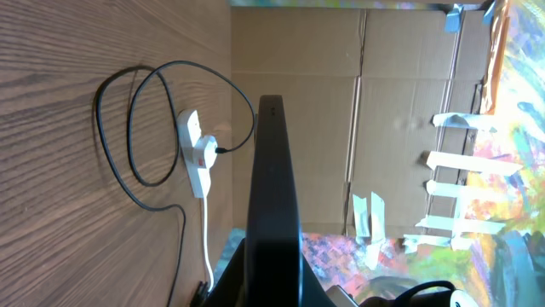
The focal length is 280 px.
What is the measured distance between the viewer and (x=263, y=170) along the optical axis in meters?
0.085

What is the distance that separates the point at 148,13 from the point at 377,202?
3.046 feet

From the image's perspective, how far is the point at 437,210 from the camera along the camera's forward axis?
1015 millimetres

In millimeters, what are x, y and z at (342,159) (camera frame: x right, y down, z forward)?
(248, 18, 991)

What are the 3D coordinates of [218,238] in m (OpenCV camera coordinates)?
(-0.168, 0.258, 0.846)

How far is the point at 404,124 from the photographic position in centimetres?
94.5

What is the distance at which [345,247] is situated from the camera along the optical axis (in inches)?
42.64

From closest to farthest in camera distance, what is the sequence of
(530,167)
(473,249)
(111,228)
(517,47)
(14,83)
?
(14,83)
(111,228)
(517,47)
(530,167)
(473,249)

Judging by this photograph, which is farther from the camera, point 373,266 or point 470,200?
point 373,266

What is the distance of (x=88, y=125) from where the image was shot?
28.5 cm

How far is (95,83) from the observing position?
0.960 feet

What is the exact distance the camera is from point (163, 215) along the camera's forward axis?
46.4 centimetres

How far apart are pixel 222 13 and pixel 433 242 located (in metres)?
1.095

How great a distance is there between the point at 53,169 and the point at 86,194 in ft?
0.169

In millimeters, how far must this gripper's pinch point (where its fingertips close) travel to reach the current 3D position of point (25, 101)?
241

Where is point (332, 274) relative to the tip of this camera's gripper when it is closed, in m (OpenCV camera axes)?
(0.241, 0.454, 1.024)

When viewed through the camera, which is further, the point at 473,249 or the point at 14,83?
the point at 473,249

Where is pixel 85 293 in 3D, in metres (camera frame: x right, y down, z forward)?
(-0.198, 0.148, 0.289)

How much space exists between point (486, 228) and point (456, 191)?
197 millimetres

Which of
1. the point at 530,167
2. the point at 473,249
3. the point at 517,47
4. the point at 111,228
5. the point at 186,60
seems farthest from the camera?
the point at 473,249

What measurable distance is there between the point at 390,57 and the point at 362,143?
296mm

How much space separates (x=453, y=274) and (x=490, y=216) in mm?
273

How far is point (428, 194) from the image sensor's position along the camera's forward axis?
1001mm

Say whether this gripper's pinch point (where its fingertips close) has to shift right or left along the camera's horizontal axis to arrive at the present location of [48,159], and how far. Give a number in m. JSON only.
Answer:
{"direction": "left", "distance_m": 0.195}

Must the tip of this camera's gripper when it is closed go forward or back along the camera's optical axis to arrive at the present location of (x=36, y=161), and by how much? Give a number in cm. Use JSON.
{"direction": "forward", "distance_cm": 13.2}

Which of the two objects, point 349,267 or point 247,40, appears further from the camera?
point 349,267

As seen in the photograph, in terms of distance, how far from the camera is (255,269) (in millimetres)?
63
